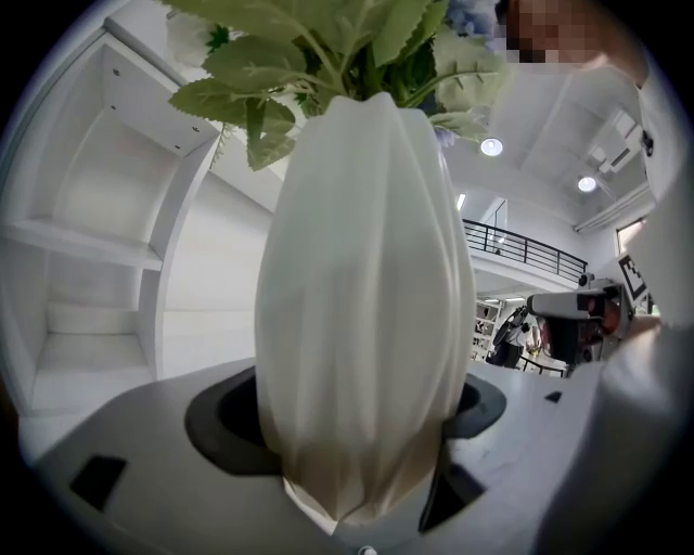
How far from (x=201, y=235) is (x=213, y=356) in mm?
392

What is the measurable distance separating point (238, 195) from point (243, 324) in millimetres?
545

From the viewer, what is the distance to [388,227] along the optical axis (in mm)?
66

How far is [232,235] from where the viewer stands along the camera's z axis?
0.53 m

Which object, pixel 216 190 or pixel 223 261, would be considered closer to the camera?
pixel 216 190

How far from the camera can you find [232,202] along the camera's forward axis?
1.597 ft

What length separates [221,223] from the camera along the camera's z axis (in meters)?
0.48

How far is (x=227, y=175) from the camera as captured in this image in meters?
0.36

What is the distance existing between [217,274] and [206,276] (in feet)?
0.14

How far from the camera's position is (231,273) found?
0.57 metres

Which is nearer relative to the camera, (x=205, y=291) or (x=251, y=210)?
(x=205, y=291)

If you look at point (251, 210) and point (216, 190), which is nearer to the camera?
point (216, 190)

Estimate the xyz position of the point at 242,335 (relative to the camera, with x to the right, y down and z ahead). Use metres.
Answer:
(-0.443, 0.242, 0.579)

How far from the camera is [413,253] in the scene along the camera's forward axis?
6.5cm

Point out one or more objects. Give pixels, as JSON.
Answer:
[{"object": "ribbed white vase", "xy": [363, 304]}]

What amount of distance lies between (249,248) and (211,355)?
17.00 inches

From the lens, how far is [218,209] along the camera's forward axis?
1.472 feet

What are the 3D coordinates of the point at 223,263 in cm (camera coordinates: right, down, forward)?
(-48.0, -4.9, 53.0)
